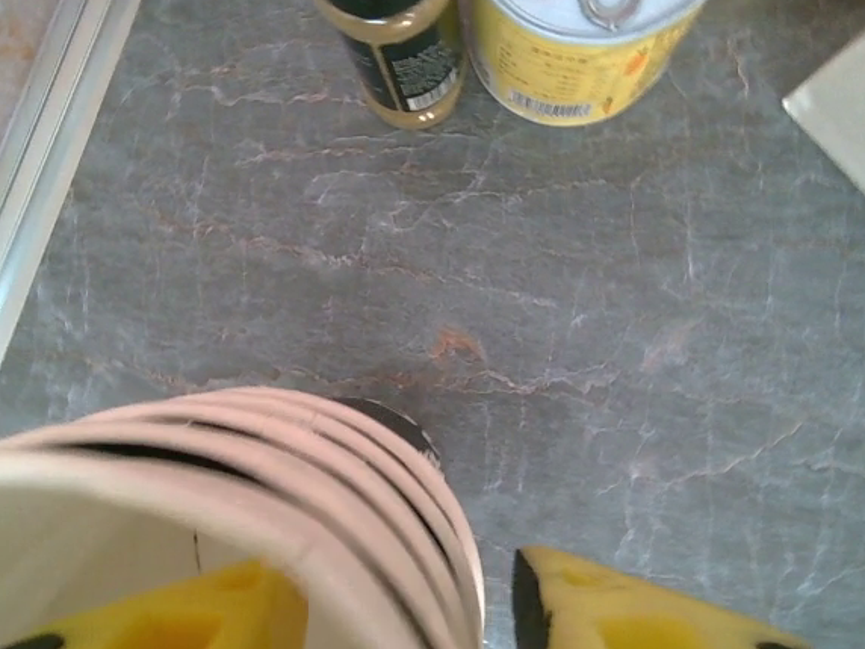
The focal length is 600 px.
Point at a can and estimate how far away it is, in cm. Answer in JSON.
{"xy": [564, 59], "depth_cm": 16.9}
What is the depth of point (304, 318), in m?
0.23
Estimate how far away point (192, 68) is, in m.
0.24
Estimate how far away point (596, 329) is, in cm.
21.5
